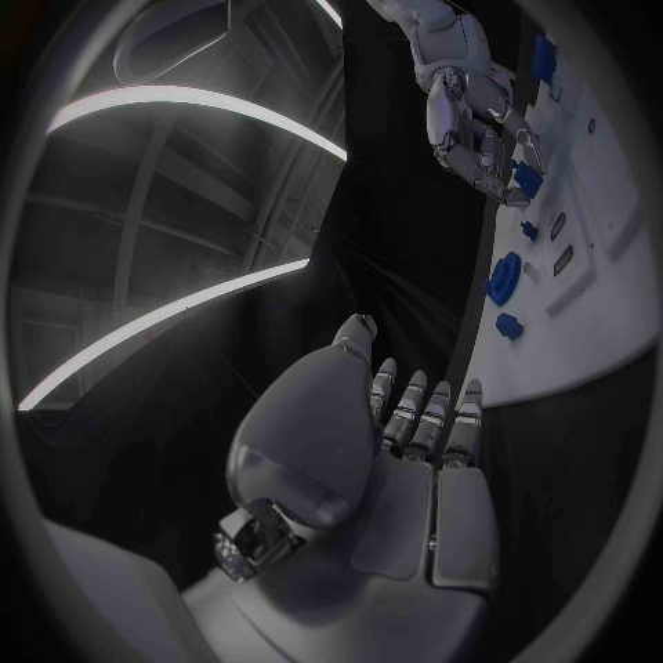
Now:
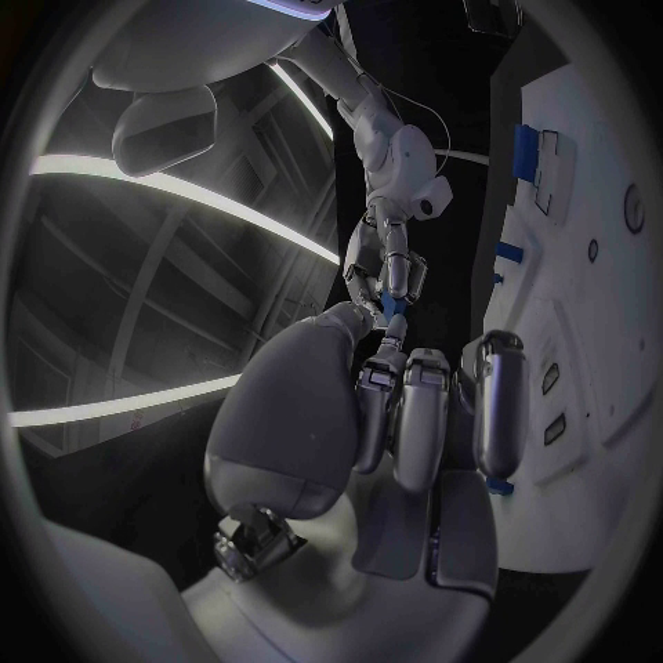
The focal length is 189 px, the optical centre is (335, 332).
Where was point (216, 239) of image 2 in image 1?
[210, 142]
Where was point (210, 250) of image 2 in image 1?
[204, 155]
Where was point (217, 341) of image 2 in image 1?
[218, 248]
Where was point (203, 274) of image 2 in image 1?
[199, 180]
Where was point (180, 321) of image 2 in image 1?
[179, 233]
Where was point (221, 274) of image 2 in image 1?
[218, 177]
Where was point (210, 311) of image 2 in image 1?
[209, 218]
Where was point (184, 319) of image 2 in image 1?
[183, 231]
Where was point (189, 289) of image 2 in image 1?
[186, 199]
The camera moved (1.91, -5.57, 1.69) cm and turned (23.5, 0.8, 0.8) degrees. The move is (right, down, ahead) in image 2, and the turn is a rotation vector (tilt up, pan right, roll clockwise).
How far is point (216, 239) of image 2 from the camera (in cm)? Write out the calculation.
In image 1: (210, 142)
Lens distortion: too large to triangulate
Depth ≈ 181.7 cm
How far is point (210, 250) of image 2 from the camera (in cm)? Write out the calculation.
In image 1: (204, 155)
Lens distortion: too large to triangulate
Depth ≈ 180.0 cm
